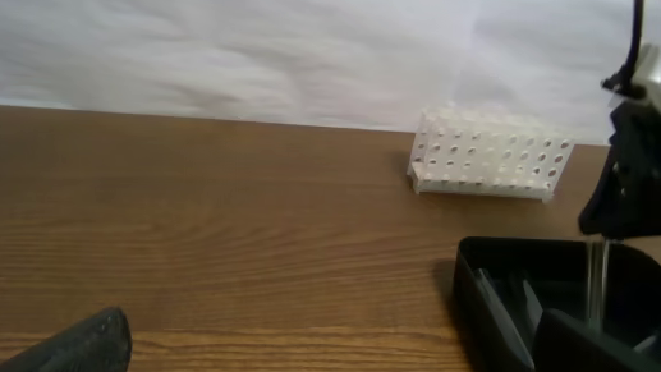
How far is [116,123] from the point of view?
566 millimetres

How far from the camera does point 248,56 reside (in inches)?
22.65

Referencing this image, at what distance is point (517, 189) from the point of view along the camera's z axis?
514mm

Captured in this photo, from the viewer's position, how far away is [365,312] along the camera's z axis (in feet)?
1.088

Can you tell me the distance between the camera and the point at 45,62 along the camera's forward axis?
552 millimetres

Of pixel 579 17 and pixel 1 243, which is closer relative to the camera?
pixel 1 243

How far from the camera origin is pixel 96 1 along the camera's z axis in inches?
20.47

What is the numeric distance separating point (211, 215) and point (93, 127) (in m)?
0.259

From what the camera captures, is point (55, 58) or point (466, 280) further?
point (55, 58)

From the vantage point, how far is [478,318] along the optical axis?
1.028 ft

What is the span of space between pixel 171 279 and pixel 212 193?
0.426 feet

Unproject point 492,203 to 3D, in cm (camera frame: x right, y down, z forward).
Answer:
(19.7, 2.2, 50.3)

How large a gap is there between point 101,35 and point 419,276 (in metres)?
0.505

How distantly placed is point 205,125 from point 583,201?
0.522m

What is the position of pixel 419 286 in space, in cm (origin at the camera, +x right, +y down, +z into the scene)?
(7.9, 8.9, 36.4)

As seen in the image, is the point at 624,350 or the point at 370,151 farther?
the point at 370,151

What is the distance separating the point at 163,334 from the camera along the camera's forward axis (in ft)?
0.960
